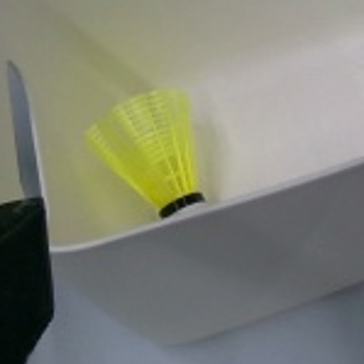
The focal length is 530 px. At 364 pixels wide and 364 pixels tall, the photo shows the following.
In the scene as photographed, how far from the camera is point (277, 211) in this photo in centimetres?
16.0

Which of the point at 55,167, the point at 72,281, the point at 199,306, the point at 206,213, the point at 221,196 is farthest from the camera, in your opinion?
the point at 221,196

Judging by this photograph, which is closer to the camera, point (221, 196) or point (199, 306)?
point (199, 306)

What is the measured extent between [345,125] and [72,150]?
16.4 cm

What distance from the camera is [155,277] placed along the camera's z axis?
7.13 inches

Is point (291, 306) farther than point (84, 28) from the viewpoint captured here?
No

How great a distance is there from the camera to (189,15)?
319mm

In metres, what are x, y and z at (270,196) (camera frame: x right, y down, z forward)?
(0.025, 0.004, 0.149)

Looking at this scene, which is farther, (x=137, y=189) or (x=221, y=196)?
(x=221, y=196)

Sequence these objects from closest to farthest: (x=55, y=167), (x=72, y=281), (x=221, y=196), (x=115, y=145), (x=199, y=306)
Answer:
(x=72, y=281) < (x=199, y=306) < (x=55, y=167) < (x=115, y=145) < (x=221, y=196)

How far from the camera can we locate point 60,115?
282 mm

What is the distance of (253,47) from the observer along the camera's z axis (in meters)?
0.347

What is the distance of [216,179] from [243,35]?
3.76 inches

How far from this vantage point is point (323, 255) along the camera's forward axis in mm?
209

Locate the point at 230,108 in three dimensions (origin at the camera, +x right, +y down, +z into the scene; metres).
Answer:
(0.033, -0.048, 0.346)

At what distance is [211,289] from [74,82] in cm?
15.7

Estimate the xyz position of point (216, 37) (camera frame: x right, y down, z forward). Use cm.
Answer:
(2.2, -9.1, 33.4)

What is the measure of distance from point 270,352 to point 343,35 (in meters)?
0.215

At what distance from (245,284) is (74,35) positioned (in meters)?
0.172

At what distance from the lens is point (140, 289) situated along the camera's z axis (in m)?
0.190

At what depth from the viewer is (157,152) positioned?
0.291m

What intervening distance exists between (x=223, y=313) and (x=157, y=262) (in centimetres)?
8.3

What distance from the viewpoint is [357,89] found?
33.4 cm
